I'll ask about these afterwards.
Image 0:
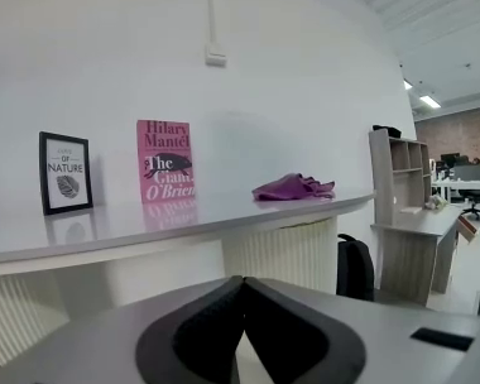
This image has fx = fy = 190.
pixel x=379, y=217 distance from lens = 109.5 cm
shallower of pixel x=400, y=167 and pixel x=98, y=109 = pixel x=98, y=109
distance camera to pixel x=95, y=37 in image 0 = 50.3 cm
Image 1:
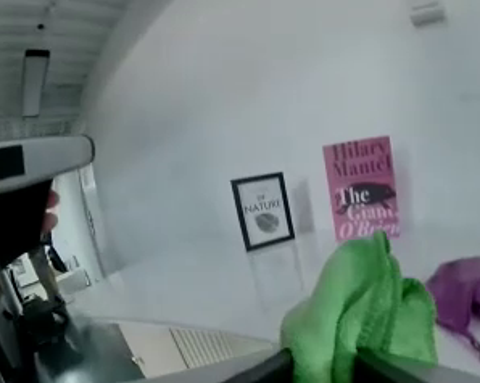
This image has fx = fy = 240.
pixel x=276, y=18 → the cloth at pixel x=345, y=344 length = 96.3 cm
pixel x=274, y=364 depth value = 7.7 cm
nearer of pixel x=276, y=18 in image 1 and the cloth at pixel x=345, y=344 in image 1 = the cloth at pixel x=345, y=344 in image 1
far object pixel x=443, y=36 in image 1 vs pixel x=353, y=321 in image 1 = pixel x=443, y=36 in image 1
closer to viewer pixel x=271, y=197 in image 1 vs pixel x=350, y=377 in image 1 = pixel x=350, y=377 in image 1
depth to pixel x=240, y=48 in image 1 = 90.9 cm
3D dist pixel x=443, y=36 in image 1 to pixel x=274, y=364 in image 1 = 74.0 cm
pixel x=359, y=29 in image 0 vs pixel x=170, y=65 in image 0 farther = pixel x=359, y=29 in image 0
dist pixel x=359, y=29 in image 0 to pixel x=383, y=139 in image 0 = 93.7 cm
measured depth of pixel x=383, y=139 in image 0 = 100.3 cm
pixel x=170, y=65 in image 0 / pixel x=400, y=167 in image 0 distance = 150.7 cm
